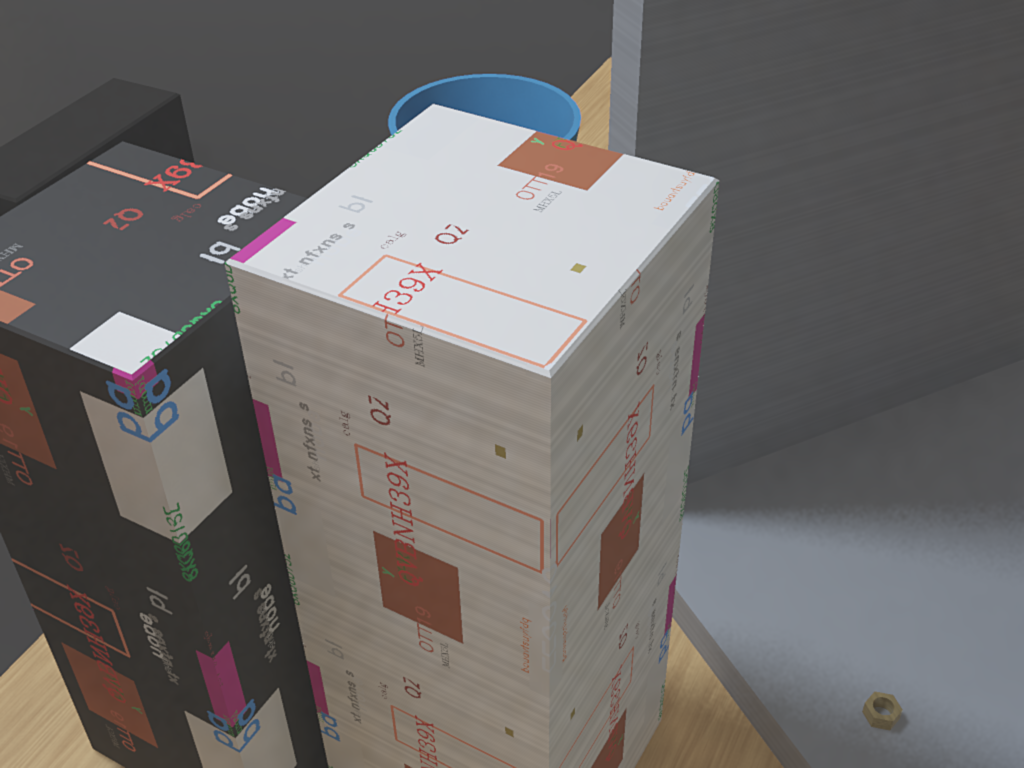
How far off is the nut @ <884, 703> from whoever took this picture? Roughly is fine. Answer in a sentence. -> I'd say 37 cm.
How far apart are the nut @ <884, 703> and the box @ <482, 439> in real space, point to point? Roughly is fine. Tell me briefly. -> Just about 20 cm.
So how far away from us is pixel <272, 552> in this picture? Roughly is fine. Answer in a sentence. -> That's 30 cm.
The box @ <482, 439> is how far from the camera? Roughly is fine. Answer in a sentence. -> The box @ <482, 439> sits about 23 cm away.
